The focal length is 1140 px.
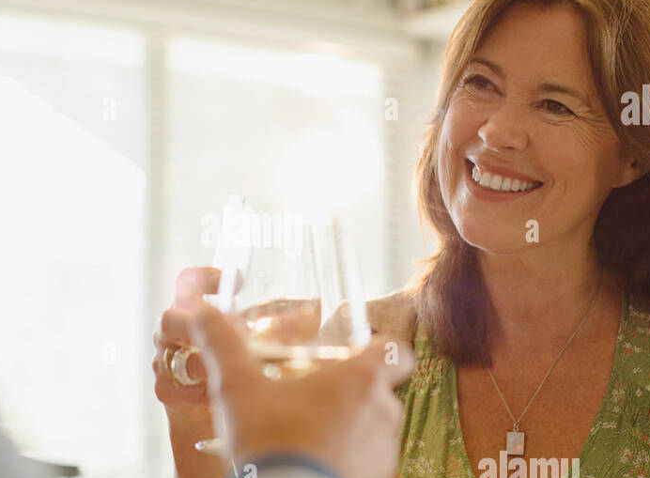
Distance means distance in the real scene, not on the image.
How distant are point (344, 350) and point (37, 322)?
3446mm

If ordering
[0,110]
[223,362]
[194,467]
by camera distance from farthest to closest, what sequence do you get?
[0,110], [194,467], [223,362]

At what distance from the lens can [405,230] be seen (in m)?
4.86

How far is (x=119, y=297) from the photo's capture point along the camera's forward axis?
4.11 metres

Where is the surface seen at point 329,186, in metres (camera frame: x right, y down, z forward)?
(0.02, -0.21, 4.64)

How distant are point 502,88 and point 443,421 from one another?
398 millimetres

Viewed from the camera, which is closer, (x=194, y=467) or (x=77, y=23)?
(x=194, y=467)

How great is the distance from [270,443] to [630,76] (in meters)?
1.01

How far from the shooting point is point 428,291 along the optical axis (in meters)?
1.42

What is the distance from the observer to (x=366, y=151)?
189 inches

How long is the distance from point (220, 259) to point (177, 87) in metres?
3.68

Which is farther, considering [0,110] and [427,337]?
[0,110]

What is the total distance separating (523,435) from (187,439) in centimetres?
41

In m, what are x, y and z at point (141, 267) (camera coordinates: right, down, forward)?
(-0.68, 0.10, 4.17)

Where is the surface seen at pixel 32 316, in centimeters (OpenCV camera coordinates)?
(-102, 27, 390)

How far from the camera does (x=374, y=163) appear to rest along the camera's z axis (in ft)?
15.8

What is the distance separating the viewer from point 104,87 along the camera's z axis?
4.15 meters

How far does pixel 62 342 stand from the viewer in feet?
13.1

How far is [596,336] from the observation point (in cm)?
135

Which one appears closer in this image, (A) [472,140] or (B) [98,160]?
(A) [472,140]

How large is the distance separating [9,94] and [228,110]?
0.88 m

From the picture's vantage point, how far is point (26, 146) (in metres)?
3.90

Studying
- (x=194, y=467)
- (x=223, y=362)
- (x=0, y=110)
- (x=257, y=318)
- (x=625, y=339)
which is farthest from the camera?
(x=0, y=110)
